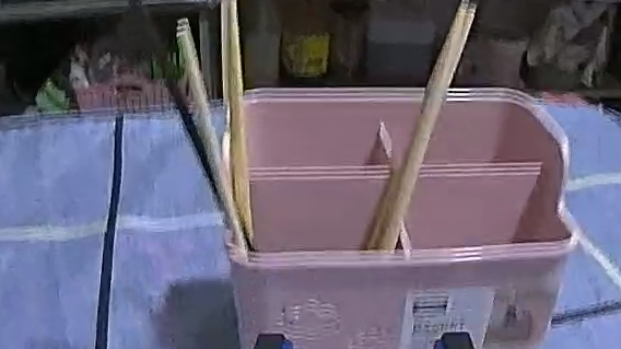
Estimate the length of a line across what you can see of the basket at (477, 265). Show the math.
True size ≈ 13.7 cm
Edge pixels: (230, 271), (565, 262)
Size in the image = √((565 − 230)² + (271 − 262)²) = 335 px
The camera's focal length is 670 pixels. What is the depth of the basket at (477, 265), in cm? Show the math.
Depth = focal length × true size ÷ size in the image = 670 × 13.7 ÷ 335 = 27.4 cm
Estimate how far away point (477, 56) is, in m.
1.61
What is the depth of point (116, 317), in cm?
36.8
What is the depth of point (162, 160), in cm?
53.2
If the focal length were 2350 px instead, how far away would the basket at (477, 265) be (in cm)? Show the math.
Depth = focal length × true size ÷ size in the image = 2350 × 13.7 ÷ 335 = 96.1 cm
